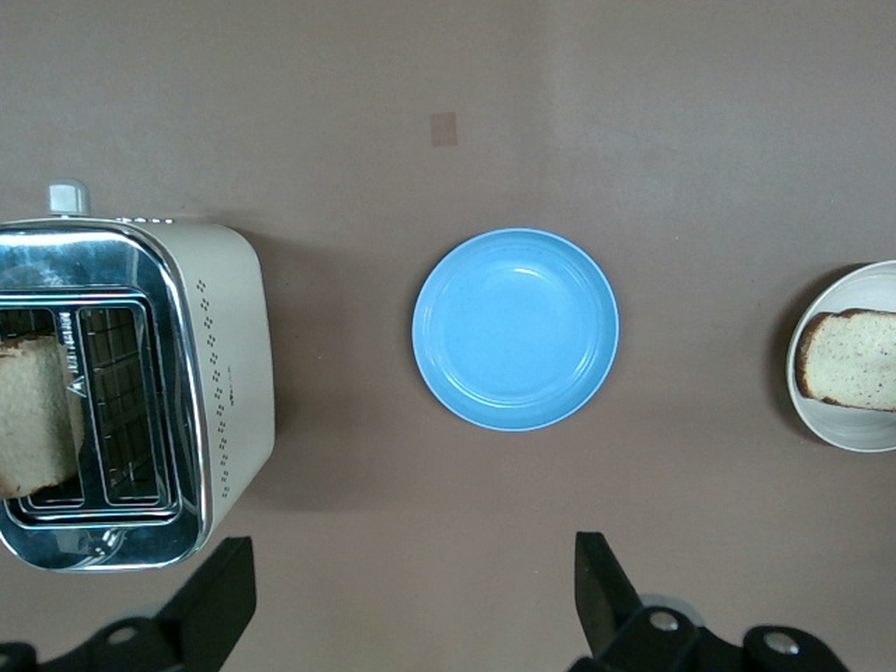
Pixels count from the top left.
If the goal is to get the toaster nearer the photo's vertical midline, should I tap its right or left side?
left

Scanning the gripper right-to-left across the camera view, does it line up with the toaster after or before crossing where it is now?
after

